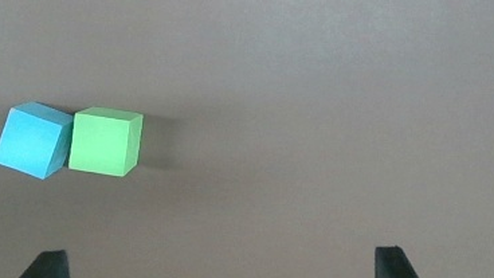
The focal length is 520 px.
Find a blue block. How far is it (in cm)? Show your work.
Location: (35, 139)
Opposite edges: (3, 128), (67, 151)
Apparent span = sqrt((67 - 3)^2 + (151 - 128)^2) = 68 px
Physical span ≈ 7.0 cm
Depth = focal length * physical span / apparent span = 520 * 7.0 / 68 = 53.5 cm
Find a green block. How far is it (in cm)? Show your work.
Location: (108, 134)
Opposite edges: (73, 137), (138, 145)
Apparent span = sqrt((138 - 73)^2 + (145 - 137)^2) = 65 px
Physical span ≈ 6.9 cm
Depth = focal length * physical span / apparent span = 520 * 6.9 / 65 = 55.2 cm
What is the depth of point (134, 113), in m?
0.595
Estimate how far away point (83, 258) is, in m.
0.611
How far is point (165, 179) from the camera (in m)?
0.610
